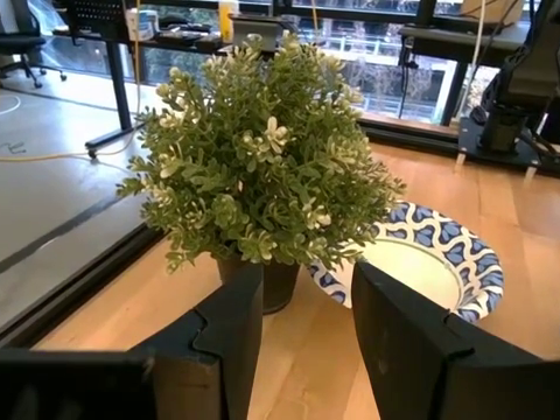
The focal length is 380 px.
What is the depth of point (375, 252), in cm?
42.0
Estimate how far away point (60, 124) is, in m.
2.92
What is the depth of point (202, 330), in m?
0.07
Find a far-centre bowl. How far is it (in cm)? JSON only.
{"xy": [429, 252], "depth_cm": 42.4}
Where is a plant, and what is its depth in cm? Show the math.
Position in the image: (266, 175)
Opposite edges: (201, 72), (300, 264)
Apparent size = √((300 − 201)² + (264 − 72)²) = 216 px
True size ≈ 13.6 cm
Depth = focal length × true size / apparent size = 380 × 13.6 / 216 = 23.9 cm
